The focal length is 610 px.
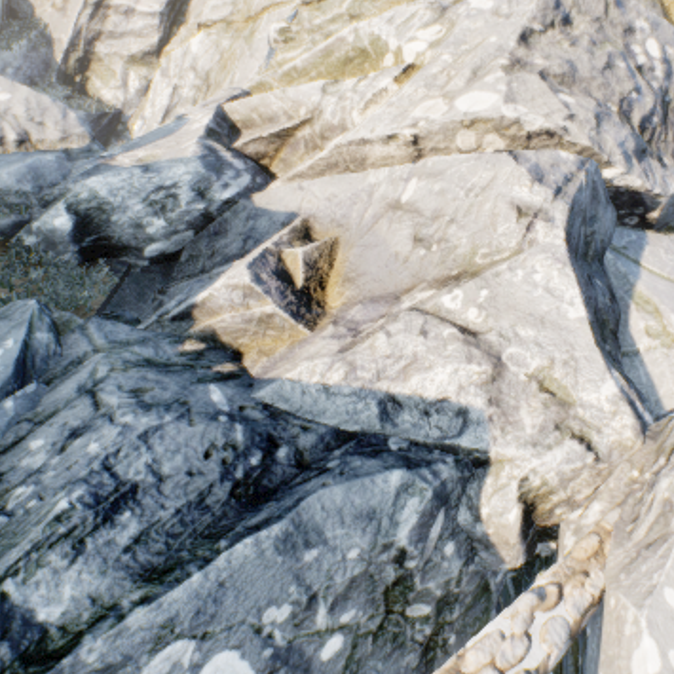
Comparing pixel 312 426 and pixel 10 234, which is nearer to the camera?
pixel 312 426

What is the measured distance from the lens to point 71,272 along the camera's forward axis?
10.9 meters

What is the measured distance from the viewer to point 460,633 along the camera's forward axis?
264 inches

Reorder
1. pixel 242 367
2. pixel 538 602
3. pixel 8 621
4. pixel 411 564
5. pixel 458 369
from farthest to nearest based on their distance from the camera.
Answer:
pixel 242 367, pixel 458 369, pixel 411 564, pixel 8 621, pixel 538 602

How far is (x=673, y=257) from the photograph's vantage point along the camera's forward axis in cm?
1058

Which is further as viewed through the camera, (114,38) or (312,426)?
(114,38)

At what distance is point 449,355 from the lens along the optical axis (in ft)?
22.2

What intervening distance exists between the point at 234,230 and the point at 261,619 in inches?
286

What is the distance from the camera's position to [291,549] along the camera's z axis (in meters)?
5.57

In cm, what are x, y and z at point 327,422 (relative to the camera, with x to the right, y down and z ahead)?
(-5, 89, 691)

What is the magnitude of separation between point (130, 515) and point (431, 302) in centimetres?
380

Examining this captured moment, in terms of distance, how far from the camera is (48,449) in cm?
686

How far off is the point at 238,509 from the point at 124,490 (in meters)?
0.98

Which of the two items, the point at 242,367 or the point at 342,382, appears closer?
the point at 342,382

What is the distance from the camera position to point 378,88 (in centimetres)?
1096

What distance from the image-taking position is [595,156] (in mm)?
9917

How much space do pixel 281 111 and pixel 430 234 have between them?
579cm

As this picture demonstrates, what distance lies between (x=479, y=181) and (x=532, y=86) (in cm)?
255

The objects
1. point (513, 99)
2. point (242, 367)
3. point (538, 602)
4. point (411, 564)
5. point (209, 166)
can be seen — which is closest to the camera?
point (538, 602)

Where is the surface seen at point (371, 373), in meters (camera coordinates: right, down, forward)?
(0.42, 0.38, 6.99)

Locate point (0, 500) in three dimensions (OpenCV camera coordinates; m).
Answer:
(-3.00, 1.43, 6.45)

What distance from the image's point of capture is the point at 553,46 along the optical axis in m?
10.6

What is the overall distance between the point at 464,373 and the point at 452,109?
5181 millimetres
